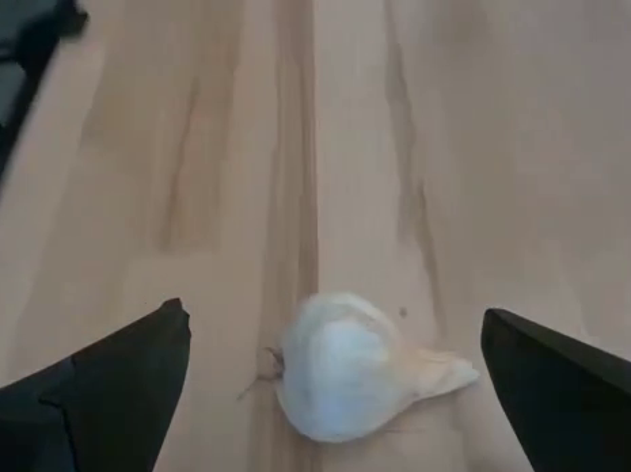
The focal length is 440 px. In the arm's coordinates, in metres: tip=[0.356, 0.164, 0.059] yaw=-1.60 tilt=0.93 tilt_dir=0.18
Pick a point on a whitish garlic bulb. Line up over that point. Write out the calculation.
Whitish garlic bulb: at (348, 366)
Where the gripper would land: (362, 355)
Gap right in the picture: about -0.004 m
Gap up in the picture: about -0.003 m
Picture right, in the arm's axes = (cos(yaw), sin(yaw)) = (cos(-1.60), sin(-1.60)) = (-0.029, -1.000)
Picture up, in the arm's axes = (-sin(yaw), cos(yaw)) = (1.000, -0.029)
Move = gap right * picture right + gap up * picture up = -0.004 * (-0.029, -1.000) + (-0.003) * (1.000, -0.029) = (-0.003, 0.004) m
Goal = tip + move = (0.356, 0.164) + (-0.003, 0.004) = (0.353, 0.168) m
Distance to move = sqrt((-0.003)^2 + 0.004^2) = 0.005 m
Lined up already (within 0.02 m)? 0.005 < 0.02, so yes
